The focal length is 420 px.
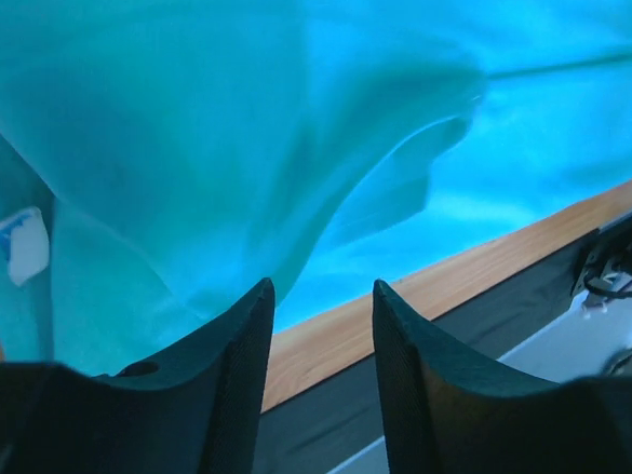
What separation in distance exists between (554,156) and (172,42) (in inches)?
10.72

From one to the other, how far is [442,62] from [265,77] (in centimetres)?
9.2

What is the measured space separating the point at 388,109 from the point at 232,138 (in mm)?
77

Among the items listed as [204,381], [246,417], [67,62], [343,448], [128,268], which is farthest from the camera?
[343,448]

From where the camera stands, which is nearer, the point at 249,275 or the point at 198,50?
the point at 198,50

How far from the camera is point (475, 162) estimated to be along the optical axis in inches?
9.99

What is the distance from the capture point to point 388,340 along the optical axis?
0.344 feet

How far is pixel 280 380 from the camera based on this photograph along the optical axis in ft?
0.87

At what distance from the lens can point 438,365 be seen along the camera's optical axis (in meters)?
0.07

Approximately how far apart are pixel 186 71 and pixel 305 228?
0.09 m

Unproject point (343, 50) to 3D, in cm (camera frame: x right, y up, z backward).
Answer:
(1.1, 7.6, -17.0)

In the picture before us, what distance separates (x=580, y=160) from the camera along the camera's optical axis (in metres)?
0.32

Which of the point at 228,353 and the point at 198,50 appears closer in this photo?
the point at 228,353

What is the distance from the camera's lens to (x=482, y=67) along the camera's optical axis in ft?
0.71

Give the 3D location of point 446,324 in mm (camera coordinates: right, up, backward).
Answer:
(107, -72, -343)

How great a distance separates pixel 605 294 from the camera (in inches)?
19.30

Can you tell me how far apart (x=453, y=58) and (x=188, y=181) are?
13.8 cm

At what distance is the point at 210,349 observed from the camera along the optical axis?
0.09 m

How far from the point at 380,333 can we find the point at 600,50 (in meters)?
0.27

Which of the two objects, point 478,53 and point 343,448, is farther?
point 343,448

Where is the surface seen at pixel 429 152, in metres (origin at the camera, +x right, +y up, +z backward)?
(0.061, 0.045, -0.225)

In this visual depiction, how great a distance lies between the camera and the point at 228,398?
3.04 inches

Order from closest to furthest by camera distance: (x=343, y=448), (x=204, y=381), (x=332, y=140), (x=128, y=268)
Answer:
1. (x=204, y=381)
2. (x=128, y=268)
3. (x=332, y=140)
4. (x=343, y=448)
